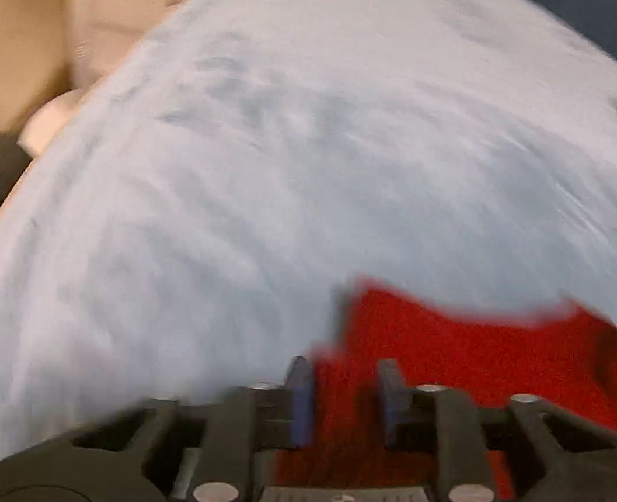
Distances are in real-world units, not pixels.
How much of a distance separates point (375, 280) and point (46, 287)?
252 millimetres

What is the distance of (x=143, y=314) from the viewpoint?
277mm

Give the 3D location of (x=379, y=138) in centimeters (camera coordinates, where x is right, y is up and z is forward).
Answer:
(7.1, 11.6, 43.7)

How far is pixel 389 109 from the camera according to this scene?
470mm

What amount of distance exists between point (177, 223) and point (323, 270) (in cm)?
11.7

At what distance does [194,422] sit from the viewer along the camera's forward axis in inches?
3.51

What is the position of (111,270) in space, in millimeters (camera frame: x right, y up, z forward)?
(-139, -13, 286)

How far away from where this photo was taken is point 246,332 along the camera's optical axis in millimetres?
293

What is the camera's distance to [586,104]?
69.4cm

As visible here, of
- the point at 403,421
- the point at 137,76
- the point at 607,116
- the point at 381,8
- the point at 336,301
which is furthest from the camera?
the point at 607,116

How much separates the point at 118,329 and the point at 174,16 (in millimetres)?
382

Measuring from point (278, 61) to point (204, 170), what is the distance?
0.187 meters

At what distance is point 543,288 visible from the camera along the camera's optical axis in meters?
0.403

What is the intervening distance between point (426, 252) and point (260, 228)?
0.150m

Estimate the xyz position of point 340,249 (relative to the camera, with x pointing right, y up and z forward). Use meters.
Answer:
(0.026, 0.001, 0.354)

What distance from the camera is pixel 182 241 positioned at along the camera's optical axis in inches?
12.28

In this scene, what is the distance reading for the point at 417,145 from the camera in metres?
0.451

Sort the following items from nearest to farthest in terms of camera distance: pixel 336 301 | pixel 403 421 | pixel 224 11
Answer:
pixel 403 421 → pixel 336 301 → pixel 224 11

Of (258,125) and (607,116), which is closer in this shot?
(258,125)

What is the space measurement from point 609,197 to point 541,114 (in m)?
0.169

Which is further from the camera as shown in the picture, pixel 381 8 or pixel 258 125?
pixel 381 8

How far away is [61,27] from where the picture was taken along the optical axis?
765 mm

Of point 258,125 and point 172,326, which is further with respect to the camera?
point 258,125
